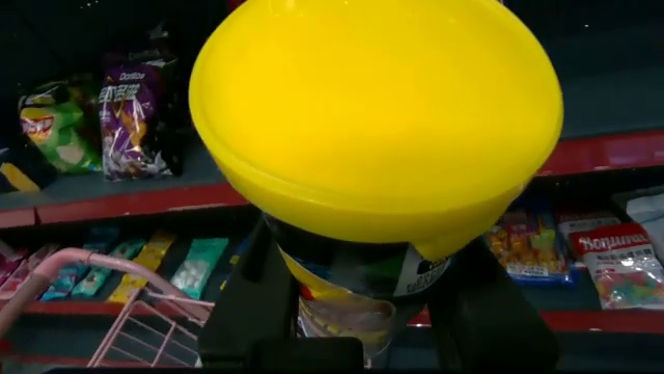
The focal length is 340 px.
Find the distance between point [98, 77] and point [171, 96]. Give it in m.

Roughly 0.333 meters.

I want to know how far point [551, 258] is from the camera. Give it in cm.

Approximately 69.1 centimeters.

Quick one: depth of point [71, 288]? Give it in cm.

Estimated at 107.4 centimeters.

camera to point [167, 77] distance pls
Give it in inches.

Point [167, 77] sits about 25.9 inches away.

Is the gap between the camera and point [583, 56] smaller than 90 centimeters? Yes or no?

Yes.

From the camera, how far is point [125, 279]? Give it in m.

I'd estimate 1.034 meters.

